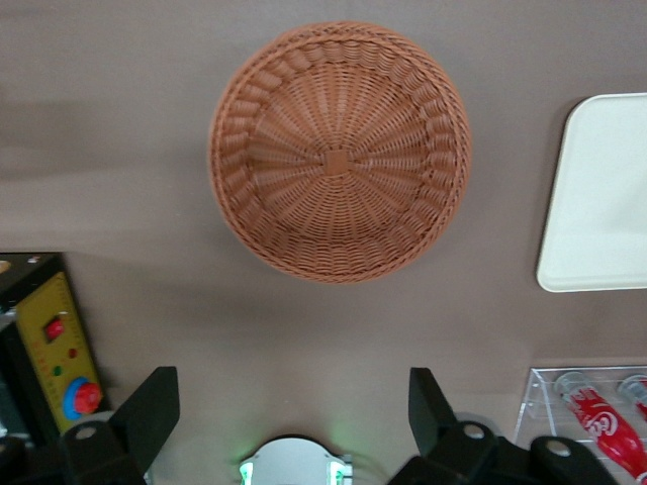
[request] whats closer to the camera point 412,423 or the basket at pixel 341,152
[reply] Point 412,423
[request] Give a pixel on any tray, and its distance along the optical axis in centimetres.
[reply] 596,202, 51.3 centimetres
